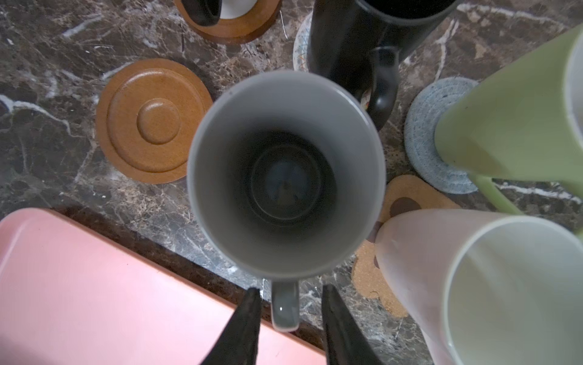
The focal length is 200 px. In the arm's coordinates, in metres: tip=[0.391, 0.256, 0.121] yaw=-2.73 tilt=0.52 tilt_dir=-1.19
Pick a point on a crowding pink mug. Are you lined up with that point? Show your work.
Crowding pink mug: at (410, 247)
Going straight down, the gripper lands at: (289, 298)
Gap right in the image ~ 0.078 m
Gap up in the image ~ 0.013 m
Image right, in the arm's axes = (cos(yaw), sin(yaw)) = (cos(-2.73), sin(-2.73)) = (-0.916, -0.400)
Image up, in the arm's axes = (-sin(yaw), cos(yaw)) = (0.400, -0.916)
Move = gap right * image right + gap up * image up = 0.078 * (-0.916, -0.400) + 0.013 * (0.400, -0.916) = (-0.066, -0.043) m
New position = tip + move = (0.391, 0.256) + (-0.066, -0.043) = (0.325, 0.213) m
Distance to move = sqrt((-0.066)**2 + (-0.043)**2) = 0.079 m
Lined up (within 0.02 m)? 0.079 >= 0.02, so no
